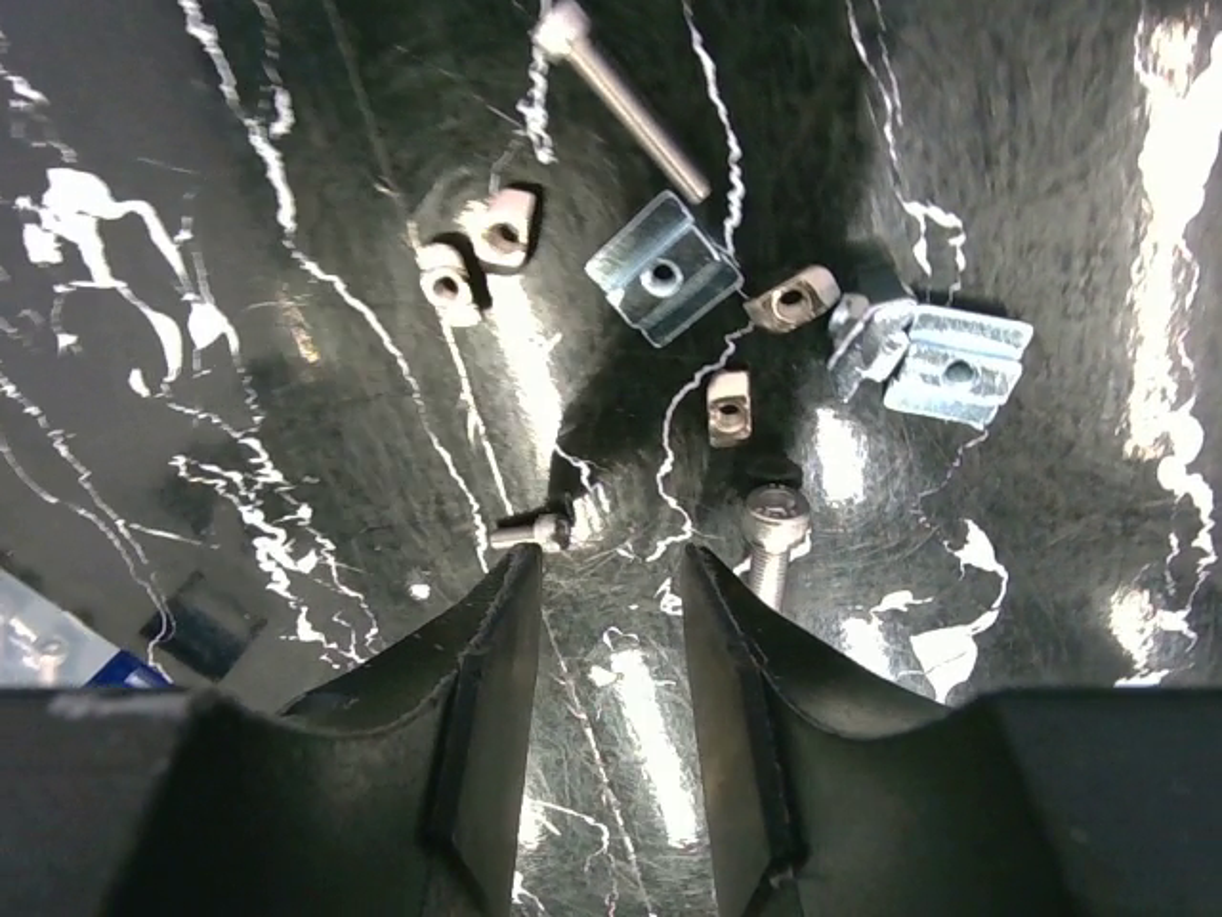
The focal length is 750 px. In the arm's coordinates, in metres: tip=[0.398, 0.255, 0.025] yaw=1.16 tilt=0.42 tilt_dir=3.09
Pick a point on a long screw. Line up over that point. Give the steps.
Long screw: at (615, 92)
Where the gripper would land: (620, 527)
Offset right in the image ~ 0.001 m
Offset up in the image ~ 0.085 m
Image right, in the arm's axes = (cos(yaw), sin(yaw)) = (cos(1.16), sin(1.16)) = (0.399, 0.917)
Image up, in the arm's axes = (-sin(yaw), cos(yaw)) = (-0.917, 0.399)
Move = offset right * image right + offset up * image up = 0.001 * (0.399, 0.917) + 0.085 * (-0.917, 0.399) = (-0.078, 0.035) m
Target = tip + move = (0.398, 0.255) + (-0.078, 0.035) = (0.320, 0.290) m
Distance to move = sqrt((-0.078)**2 + 0.035**2) = 0.085 m
Lined up before moving (within 0.02 m)? 0.085 >= 0.02, so no
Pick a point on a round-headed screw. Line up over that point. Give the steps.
Round-headed screw: at (770, 526)
Where the gripper would land: (620, 527)
Offset right in the image ~ 0.031 m
Offset up in the image ~ 0.010 m
Image right, in the arm's axes = (cos(yaw), sin(yaw)) = (cos(1.16), sin(1.16)) = (0.399, 0.917)
Image up, in the arm's axes = (-sin(yaw), cos(yaw)) = (-0.917, 0.399)
Move = offset right * image right + offset up * image up = 0.031 * (0.399, 0.917) + 0.010 * (-0.917, 0.399) = (0.003, 0.032) m
Target = tip + move = (0.398, 0.255) + (0.003, 0.032) = (0.401, 0.287) m
Distance to move = sqrt(0.003**2 + 0.032**2) = 0.032 m
Lined up before moving (within 0.02 m)? 0.032 >= 0.02, so no
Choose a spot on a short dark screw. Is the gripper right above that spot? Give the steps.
Short dark screw: at (531, 532)
Where the gripper would land: (620, 527)
Offset right in the image ~ -0.019 m
Offset up in the image ~ -0.001 m
Image right, in the arm's axes = (cos(yaw), sin(yaw)) = (cos(1.16), sin(1.16)) = (0.399, 0.917)
Image up, in the arm's axes = (-sin(yaw), cos(yaw)) = (-0.917, 0.399)
Move = offset right * image right + offset up * image up = -0.019 * (0.399, 0.917) + (-0.001) * (-0.917, 0.399) = (-0.007, -0.018) m
Target = tip + move = (0.398, 0.255) + (-0.007, -0.018) = (0.391, 0.237) m
Distance to move = sqrt((-0.007)**2 + (-0.018)**2) = 0.019 m
Lined up (within 0.02 m)? 0.019 < 0.02, so yes
